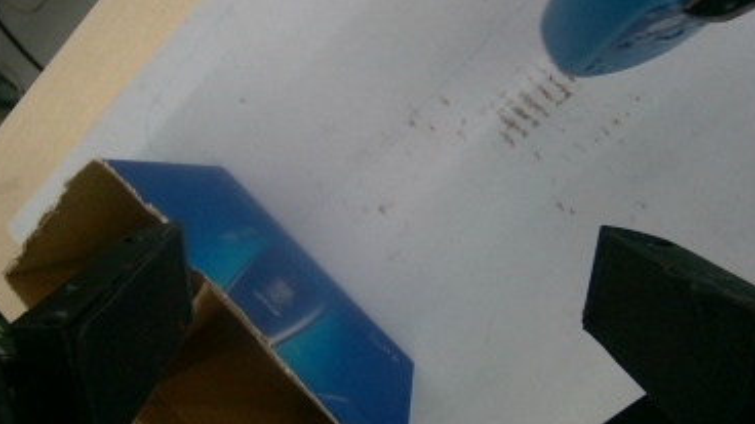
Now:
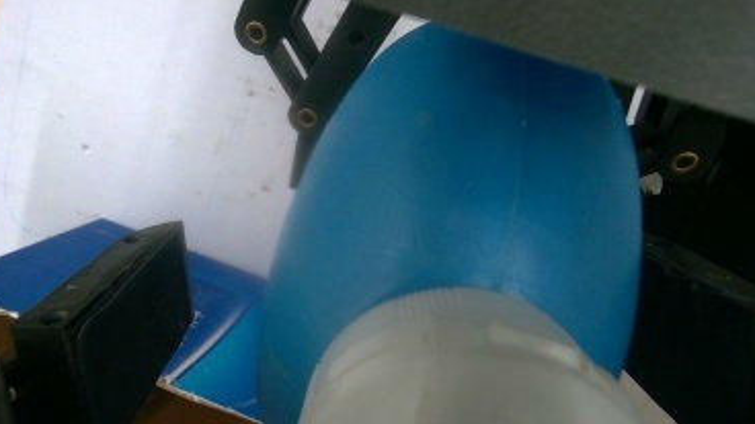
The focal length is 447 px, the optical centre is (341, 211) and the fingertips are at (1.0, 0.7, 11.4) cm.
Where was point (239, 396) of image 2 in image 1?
[323, 387]
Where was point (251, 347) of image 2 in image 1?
[333, 347]
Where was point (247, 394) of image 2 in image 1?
[329, 389]
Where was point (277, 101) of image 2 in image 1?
[432, 140]
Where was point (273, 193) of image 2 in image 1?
[387, 217]
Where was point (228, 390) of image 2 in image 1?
[314, 377]
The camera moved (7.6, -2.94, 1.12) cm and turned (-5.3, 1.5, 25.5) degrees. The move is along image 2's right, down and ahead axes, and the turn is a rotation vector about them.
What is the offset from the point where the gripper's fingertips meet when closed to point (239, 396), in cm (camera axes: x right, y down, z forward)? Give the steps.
Match in image 1: (323, 387)
Lens distortion: small
With the camera's turn undone = (323, 387) rotated by (5.3, -1.5, -25.5) degrees = (379, 335)
Disparity in x = 379 - 239 = 140 px
Pixels from centre = 379 - 341 = 38 px
Depth = (focal length * move right - pixels from centre * move ahead) / disparity = (447 * 7.6 - 38 * 1.12) / 140 = (3397.2 - 42.56) / 140 = 3354.64 / 140 = 24.0 cm
Right of the camera = (x - centre x) * depth / focal length = (239 - 341) * 24.0 / 447 = -5.5 cm
Down from the camera = (y - centre y) * depth / focal length = (396 - 211) * 24.0 / 447 = 9.9 cm
From the fingertips = (right, down, depth) - fingertips = (-5.5, 9.9, 24.0) - (1.0, 0.7, 11.4) = (-6.5, 9.2, 12.6) cm
Between the fingers? no
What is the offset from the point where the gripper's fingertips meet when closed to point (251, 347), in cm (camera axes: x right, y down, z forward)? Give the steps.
Match in image 1: (333, 347)
Lens distortion: small
With the camera's turn undone = (333, 347) rotated by (5.3, -1.5, -25.5) degrees = (371, 297)
Disparity in x = 371 - 251 = 120 px
Pixels from centre = 371 - 341 = 30 px
Depth = (focal length * move right - pixels from centre * move ahead) / disparity = (447 * 7.6 - 30 * 1.12) / 120 = (3397.2 - 33.6) / 120 = 3363.6 / 120 = 28.0 cm
Right of the camera = (x - centre x) * depth / focal length = (251 - 341) * 28.0 / 447 = -5.6 cm
Down from the camera = (y - centre y) * depth / focal length = (347 - 211) * 28.0 / 447 = 8.5 cm
From the fingertips = (right, down, depth) - fingertips = (-5.6, 8.5, 28.0) - (1.0, 0.7, 11.4) = (-6.6, 7.8, 16.6) cm
Between the fingers? no
